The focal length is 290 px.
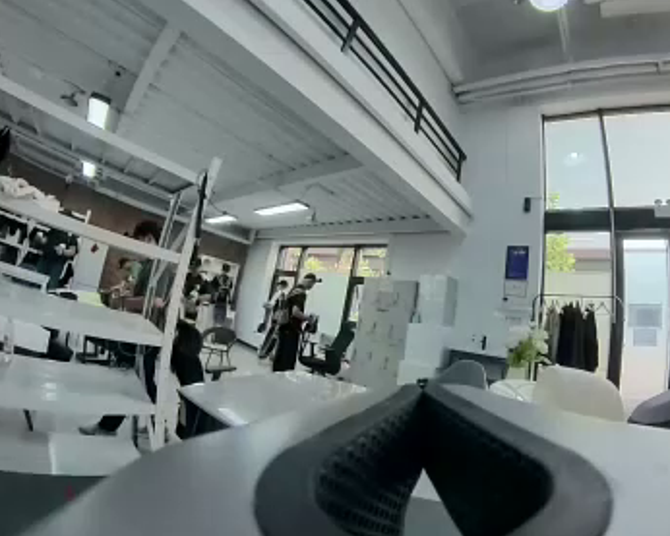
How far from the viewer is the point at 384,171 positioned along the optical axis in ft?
8.645

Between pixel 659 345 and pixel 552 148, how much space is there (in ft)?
10.255

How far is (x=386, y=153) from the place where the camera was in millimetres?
2458

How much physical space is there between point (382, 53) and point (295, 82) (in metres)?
1.475

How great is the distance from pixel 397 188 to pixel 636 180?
326.1 centimetres

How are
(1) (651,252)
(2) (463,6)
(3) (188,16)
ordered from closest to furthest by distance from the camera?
1. (3) (188,16)
2. (1) (651,252)
3. (2) (463,6)

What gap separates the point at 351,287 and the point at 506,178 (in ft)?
10.584

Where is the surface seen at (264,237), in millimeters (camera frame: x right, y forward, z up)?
(-1581, 6696, 675)

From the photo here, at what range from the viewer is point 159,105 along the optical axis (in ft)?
9.006

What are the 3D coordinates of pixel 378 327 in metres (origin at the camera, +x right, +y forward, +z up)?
(0.578, 4.014, -0.834)

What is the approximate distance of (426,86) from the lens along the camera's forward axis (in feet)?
11.463

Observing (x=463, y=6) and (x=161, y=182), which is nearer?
(x=161, y=182)

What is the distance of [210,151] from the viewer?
362.7cm

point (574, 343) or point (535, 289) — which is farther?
point (535, 289)

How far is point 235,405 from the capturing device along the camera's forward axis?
34.02 inches

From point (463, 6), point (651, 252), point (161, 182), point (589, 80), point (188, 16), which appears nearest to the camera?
point (188, 16)

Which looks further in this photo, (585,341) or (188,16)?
(585,341)

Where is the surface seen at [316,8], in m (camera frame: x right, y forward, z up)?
(-0.283, 1.981, 2.121)

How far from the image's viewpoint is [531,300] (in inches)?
119.07

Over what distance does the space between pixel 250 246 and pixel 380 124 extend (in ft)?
16.884

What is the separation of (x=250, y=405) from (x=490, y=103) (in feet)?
17.009

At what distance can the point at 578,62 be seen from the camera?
8.407ft

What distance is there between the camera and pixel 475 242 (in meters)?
3.687
